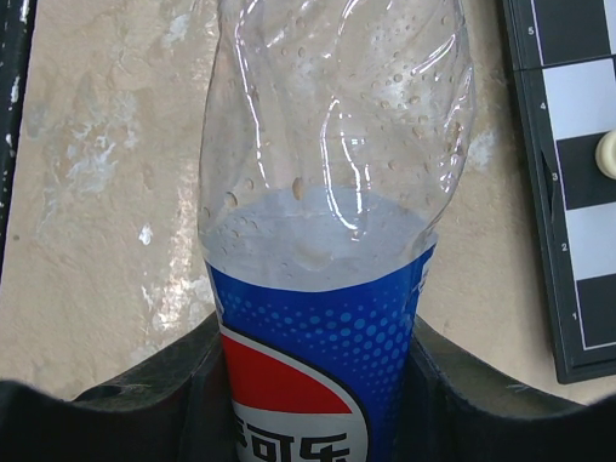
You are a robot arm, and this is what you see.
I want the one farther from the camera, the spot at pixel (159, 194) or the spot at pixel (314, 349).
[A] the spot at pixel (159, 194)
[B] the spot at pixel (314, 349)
A
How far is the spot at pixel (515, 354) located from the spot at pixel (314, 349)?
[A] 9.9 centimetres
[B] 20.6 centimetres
B
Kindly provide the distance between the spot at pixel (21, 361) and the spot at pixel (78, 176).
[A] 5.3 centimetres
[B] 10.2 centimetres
B
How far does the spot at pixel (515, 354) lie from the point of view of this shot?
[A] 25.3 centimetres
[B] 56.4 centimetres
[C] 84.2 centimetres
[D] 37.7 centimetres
A
